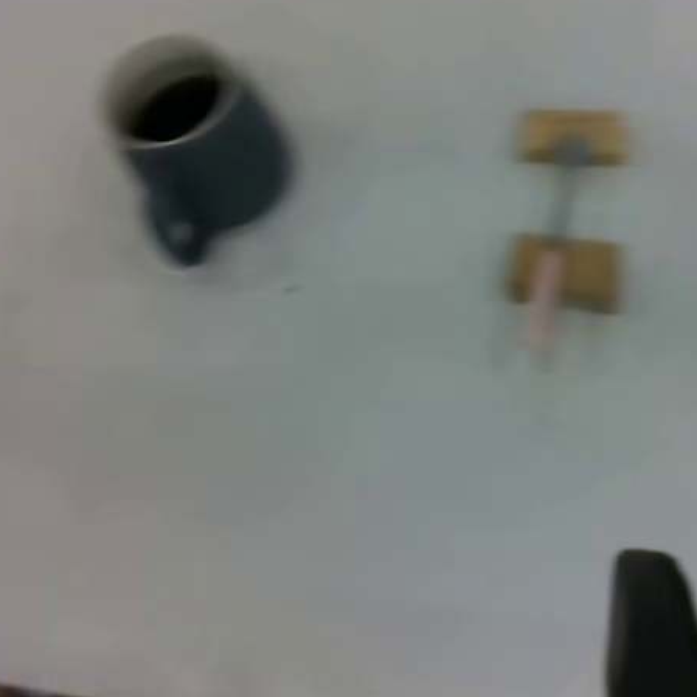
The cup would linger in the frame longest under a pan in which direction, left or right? left
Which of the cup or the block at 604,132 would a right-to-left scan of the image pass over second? the cup
